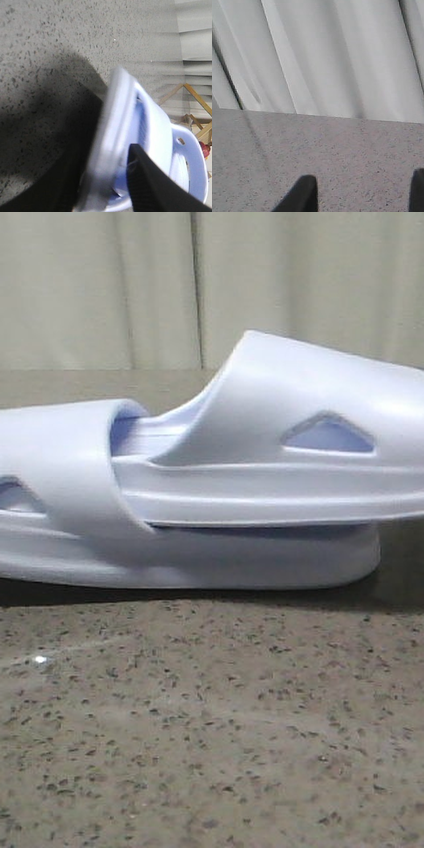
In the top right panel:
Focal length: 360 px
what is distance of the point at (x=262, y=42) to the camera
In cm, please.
86 cm
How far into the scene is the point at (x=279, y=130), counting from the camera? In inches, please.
34 in
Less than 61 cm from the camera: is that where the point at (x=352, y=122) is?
No
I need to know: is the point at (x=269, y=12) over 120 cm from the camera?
No
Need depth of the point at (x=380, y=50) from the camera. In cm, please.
66 cm
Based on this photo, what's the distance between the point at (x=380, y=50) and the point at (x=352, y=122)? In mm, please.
185 mm
